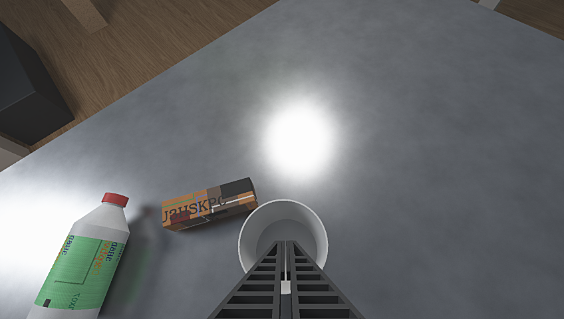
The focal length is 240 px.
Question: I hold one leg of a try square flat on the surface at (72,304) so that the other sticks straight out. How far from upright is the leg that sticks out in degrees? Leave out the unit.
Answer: 45

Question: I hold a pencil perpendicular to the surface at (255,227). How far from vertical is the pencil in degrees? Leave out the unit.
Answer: 85

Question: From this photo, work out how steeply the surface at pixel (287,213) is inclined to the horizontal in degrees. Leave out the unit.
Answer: 83

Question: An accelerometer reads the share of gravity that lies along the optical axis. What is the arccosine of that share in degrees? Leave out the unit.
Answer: 26

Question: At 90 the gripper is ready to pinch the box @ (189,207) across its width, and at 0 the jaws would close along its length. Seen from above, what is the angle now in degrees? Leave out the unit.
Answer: 15

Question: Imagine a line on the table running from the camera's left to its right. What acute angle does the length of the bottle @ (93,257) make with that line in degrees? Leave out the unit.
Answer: 82

